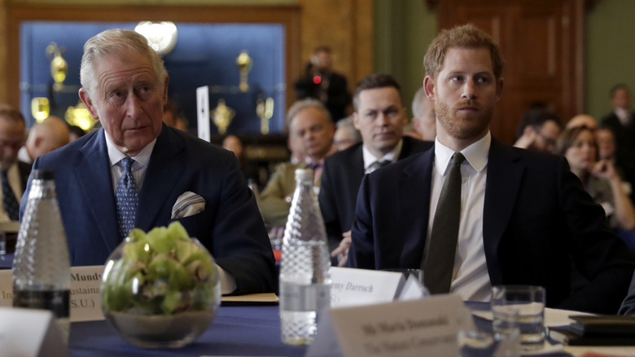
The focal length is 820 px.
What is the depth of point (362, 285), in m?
1.48
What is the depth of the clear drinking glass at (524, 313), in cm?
140.2
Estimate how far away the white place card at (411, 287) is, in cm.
137.0
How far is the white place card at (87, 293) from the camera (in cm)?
163.9
